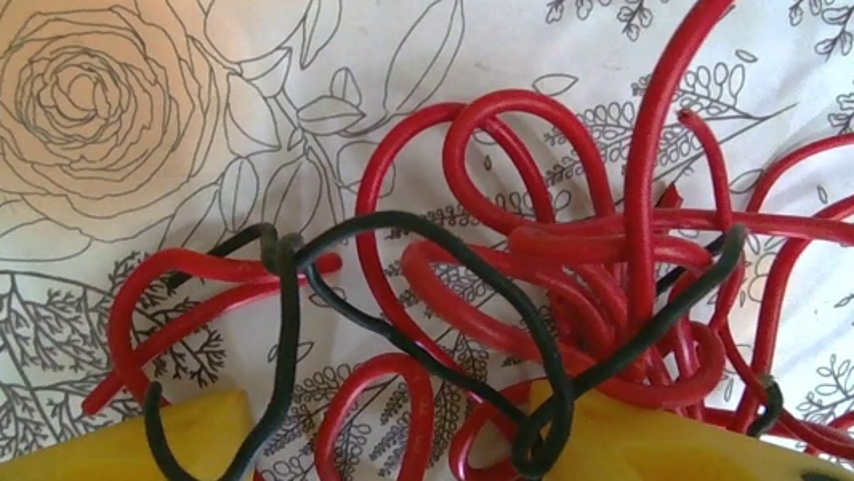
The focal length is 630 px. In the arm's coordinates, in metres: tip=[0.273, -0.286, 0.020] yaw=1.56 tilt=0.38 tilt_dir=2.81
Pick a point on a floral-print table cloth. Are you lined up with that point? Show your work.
Floral-print table cloth: at (151, 37)
Going straight down, the gripper lands at: (382, 400)
Error right in the picture ~ -0.033 m
Error up in the picture ~ 0.057 m
Picture right, in the arm's axes = (cos(yaw), sin(yaw)) = (cos(1.56), sin(1.56)) = (0.011, 1.000)
Picture up, in the arm's axes = (-sin(yaw), cos(yaw)) = (-1.000, 0.011)
Move = error right * picture right + error up * picture up = -0.033 * (0.011, 1.000) + 0.057 * (-1.000, 0.011) = (-0.057, -0.032) m
Target = tip + move = (0.273, -0.286) + (-0.057, -0.032) = (0.216, -0.318) m
Distance to move = sqrt((-0.057)**2 + (-0.032)**2) = 0.065 m
Lined up (within 0.02 m)? 0.065 >= 0.02, so no
